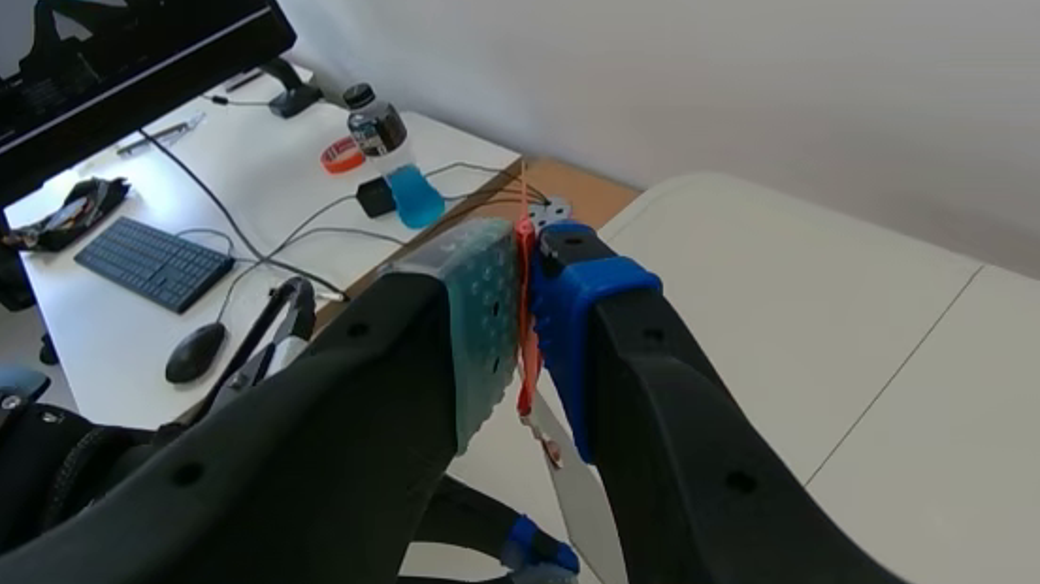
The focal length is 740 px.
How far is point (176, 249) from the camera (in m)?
1.216
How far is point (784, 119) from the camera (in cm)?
74.4
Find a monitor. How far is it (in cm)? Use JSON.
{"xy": [129, 0], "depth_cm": 117.9}
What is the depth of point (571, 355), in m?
0.107
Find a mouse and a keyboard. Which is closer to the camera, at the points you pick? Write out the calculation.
Mouse: pixel (196, 353), depth ≈ 97.6 cm
Keyboard: pixel (142, 259), depth ≈ 123.1 cm
Depths: 97.6 < 123.1
Closer to the camera: mouse
